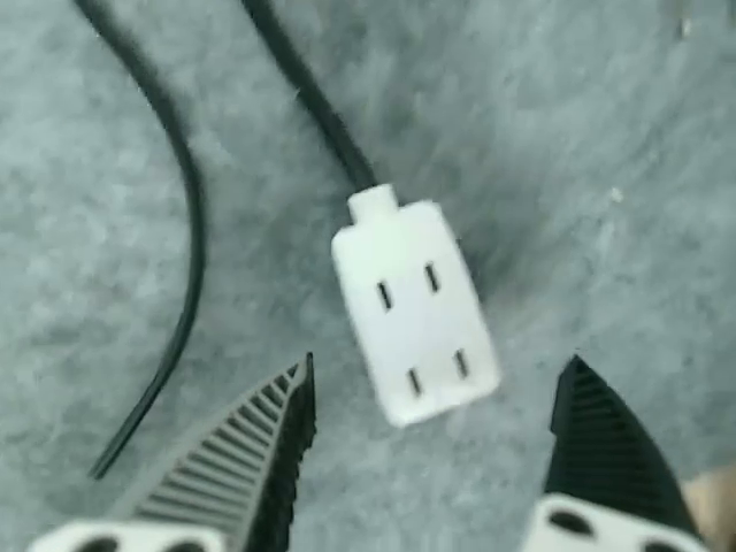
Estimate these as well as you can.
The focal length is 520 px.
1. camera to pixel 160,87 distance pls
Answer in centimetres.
It's 10.4 centimetres away.
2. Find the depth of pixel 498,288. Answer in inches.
Its depth is about 4.8 inches.
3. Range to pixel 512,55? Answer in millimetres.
105 millimetres from the camera.
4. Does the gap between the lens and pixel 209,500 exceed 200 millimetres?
No
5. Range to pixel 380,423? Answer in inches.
Depth: 5.2 inches.
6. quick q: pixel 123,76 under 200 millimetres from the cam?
Yes
